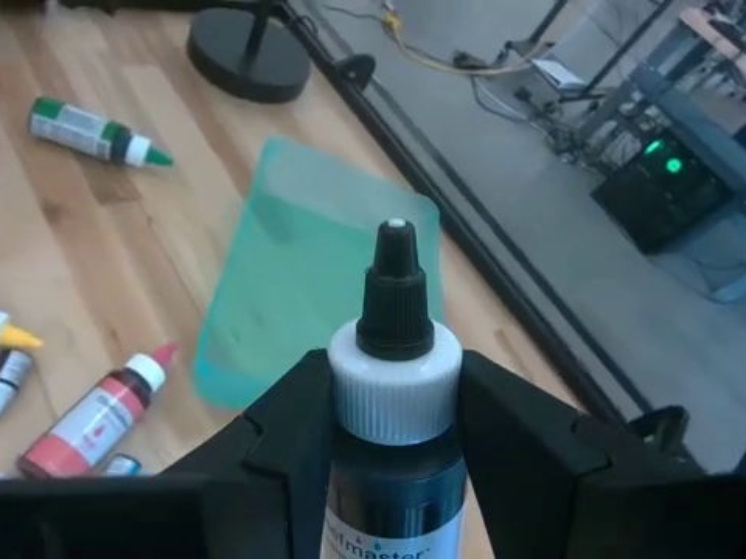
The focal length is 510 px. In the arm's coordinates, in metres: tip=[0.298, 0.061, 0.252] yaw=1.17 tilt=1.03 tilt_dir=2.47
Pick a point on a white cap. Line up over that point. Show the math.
White cap: pixel (392, 373)
Where the gripper would land: (393, 368)
Gap right in the picture: about -0.008 m
Gap up in the picture: about -0.009 m
Picture right, in the arm's axes = (cos(yaw), sin(yaw)) = (cos(1.17), sin(1.17)) = (0.390, 0.921)
Picture up, in the arm's axes = (-sin(yaw), cos(yaw)) = (-0.921, 0.390)
Move = gap right * picture right + gap up * picture up = -0.008 * (0.390, 0.921) + (-0.009) * (-0.921, 0.390) = (0.005, -0.011) m
Goal = tip + move = (0.298, 0.061) + (0.005, -0.011) = (0.303, 0.050) m
Length of the move = sqrt(0.005^2 + (-0.011)^2) = 0.012 m
Lined up to begin with (within 0.02 m)? 0.012 < 0.02, so yes
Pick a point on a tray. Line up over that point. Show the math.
Tray: pixel (311, 264)
Where the gripper would land: (393, 368)
Gap right in the picture: about 0.081 m, after correcting for the viewing angle (in raw pixels, the point is left of the landing spot)
Gap up in the picture: about 0.253 m
Picture right, in the arm's axes = (cos(yaw), sin(yaw)) = (cos(1.17), sin(1.17)) = (0.390, 0.921)
Picture up, in the arm's axes = (-sin(yaw), cos(yaw)) = (-0.921, 0.390)
Move = gap right * picture right + gap up * picture up = 0.081 * (0.390, 0.921) + 0.253 * (-0.921, 0.390) = (-0.201, 0.173) m
Goal = tip + move = (0.298, 0.061) + (-0.201, 0.173) = (0.097, 0.234) m
Length of the move = sqrt((-0.201)^2 + 0.173^2) = 0.265 m
Lined up to begin with (within 0.02 m)? 0.265 >= 0.02, so no
